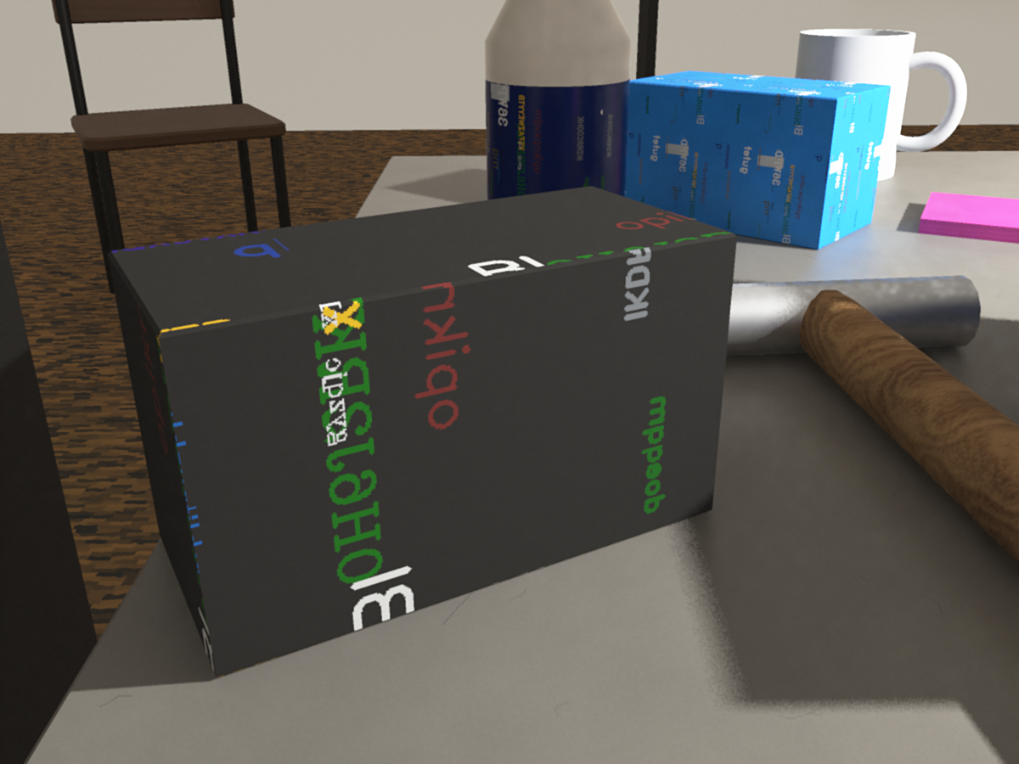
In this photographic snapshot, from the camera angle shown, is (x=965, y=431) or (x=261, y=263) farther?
(x=965, y=431)

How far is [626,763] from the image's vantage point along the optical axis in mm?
174

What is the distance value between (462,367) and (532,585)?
60mm

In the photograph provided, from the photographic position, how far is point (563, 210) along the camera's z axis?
9.56 inches

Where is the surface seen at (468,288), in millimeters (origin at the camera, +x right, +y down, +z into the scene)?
(-8, -19, 191)

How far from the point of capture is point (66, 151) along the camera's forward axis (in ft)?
14.599

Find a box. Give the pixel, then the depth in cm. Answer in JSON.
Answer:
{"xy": [419, 403], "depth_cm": 19.5}

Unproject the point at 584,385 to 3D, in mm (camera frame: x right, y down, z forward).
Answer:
(17, 1, 215)

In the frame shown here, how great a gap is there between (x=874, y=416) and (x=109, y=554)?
1.334 m

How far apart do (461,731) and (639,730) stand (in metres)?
0.034

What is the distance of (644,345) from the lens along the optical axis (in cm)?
22.0

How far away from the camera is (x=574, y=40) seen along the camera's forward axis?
0.364 m

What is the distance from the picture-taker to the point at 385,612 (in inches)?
8.27

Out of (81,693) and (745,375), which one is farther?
(745,375)

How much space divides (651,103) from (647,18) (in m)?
2.817

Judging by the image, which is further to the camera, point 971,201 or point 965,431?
point 971,201

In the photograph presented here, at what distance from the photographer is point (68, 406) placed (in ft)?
6.128

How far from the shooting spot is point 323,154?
433.3 centimetres
